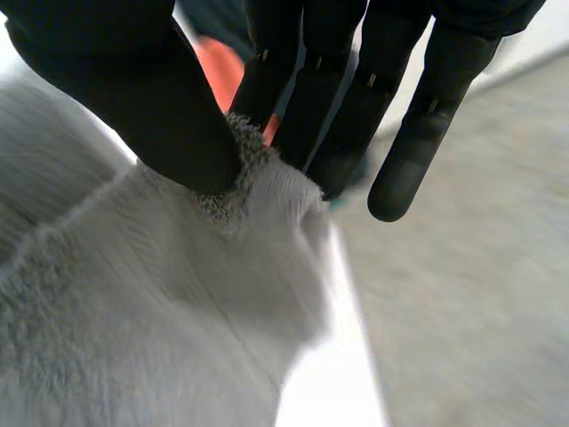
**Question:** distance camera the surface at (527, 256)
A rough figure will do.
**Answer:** About 0.57 meters.

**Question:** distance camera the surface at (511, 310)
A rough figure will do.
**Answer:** About 0.54 meters.

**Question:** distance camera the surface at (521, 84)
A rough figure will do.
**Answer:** About 0.75 meters.

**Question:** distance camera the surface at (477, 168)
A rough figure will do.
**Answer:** About 0.70 meters.

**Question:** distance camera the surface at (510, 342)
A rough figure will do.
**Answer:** About 0.52 meters.

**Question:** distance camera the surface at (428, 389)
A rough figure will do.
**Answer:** About 0.54 meters.

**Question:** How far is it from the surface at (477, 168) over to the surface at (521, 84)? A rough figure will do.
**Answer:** About 0.23 meters.

